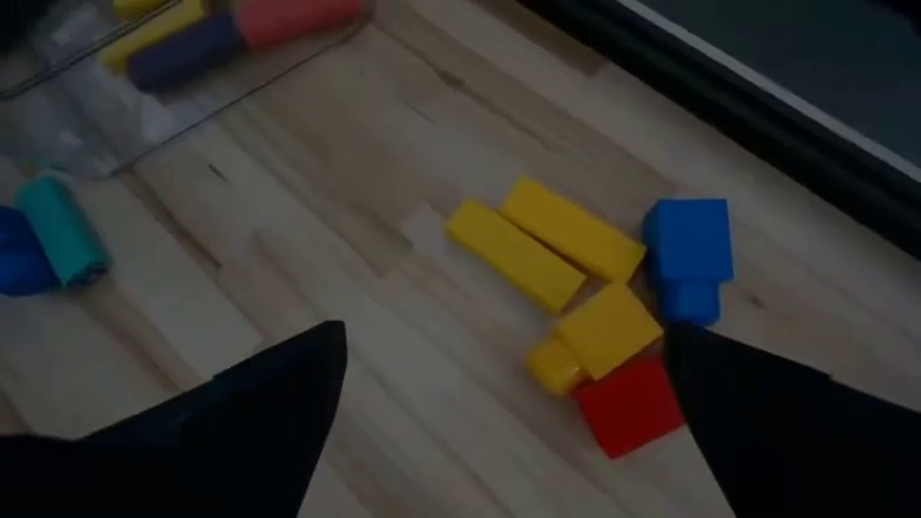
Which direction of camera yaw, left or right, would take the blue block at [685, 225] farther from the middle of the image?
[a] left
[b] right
a
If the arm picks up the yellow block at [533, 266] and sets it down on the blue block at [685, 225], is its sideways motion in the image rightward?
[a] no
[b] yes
b
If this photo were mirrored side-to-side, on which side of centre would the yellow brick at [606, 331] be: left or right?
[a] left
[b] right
a
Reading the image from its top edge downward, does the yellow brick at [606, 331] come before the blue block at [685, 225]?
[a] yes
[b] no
b
